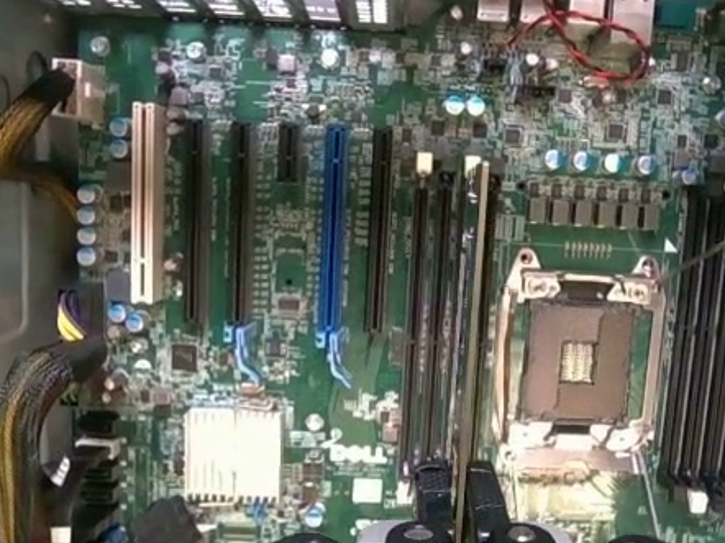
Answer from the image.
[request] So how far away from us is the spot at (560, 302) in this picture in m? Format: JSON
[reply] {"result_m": 0.289}
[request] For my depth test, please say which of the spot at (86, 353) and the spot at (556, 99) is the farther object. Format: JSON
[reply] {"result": "spot at (556, 99)"}
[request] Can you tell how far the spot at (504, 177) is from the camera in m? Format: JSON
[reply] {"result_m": 0.286}
